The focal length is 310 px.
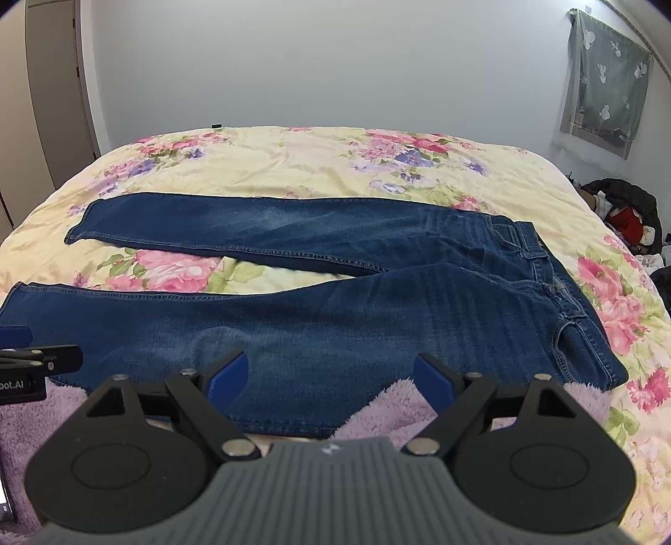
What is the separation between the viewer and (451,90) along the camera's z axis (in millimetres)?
1673

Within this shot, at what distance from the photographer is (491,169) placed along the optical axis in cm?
77.1

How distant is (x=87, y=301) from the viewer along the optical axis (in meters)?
0.38

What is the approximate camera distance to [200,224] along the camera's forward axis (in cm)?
55.3

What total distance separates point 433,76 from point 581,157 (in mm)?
1315

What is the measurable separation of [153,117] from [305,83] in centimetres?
137.3

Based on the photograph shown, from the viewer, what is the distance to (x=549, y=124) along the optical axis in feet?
5.38

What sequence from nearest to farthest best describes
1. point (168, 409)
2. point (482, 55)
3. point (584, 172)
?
point (168, 409), point (482, 55), point (584, 172)

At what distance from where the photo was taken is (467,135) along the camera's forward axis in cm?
185.1

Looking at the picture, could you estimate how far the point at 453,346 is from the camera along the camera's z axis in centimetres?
35.3

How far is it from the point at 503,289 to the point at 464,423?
37.7 cm

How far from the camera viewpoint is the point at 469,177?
69.7 cm

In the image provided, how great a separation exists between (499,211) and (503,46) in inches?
68.85

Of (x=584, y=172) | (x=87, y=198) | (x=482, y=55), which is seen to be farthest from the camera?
(x=584, y=172)

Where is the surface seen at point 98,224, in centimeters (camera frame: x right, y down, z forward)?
(-51.1, -12.6, 54.4)

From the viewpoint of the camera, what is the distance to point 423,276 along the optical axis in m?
0.40

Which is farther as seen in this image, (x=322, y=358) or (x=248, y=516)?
(x=322, y=358)

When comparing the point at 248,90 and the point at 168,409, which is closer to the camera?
the point at 168,409

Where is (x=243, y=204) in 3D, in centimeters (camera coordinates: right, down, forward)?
(-17.7, -15.5, 60.3)

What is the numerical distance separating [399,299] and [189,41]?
2.48 metres

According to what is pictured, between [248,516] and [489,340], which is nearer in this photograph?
[248,516]

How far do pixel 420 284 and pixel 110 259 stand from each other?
0.53 meters

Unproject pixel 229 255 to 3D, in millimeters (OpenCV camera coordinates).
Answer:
(-163, -41, 486)
